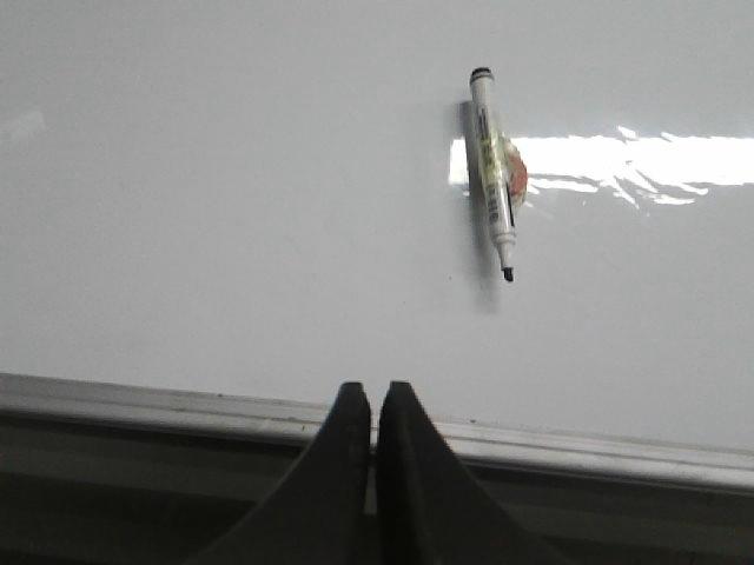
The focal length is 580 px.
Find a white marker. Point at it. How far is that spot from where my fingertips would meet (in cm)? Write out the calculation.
Where the fingertips would meet: at (375, 423), depth ~ 11.6 cm
White marker: at (493, 164), depth ~ 34.1 cm
Ahead = object depth - fingertip depth = 34.1 - 11.6 = 22.5 cm
Right of the fingertips ~ 6.8 cm
Down from the fingertips ~ -8.9 cm
Total distance = sqrt(ahead**2 + right**2 + down**2) = sqrt(22.5**2 + 6.8**2 + (-8.9)**2) = 25.1 cm
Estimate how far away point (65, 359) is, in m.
0.33
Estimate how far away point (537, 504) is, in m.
0.32
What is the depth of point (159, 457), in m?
0.32
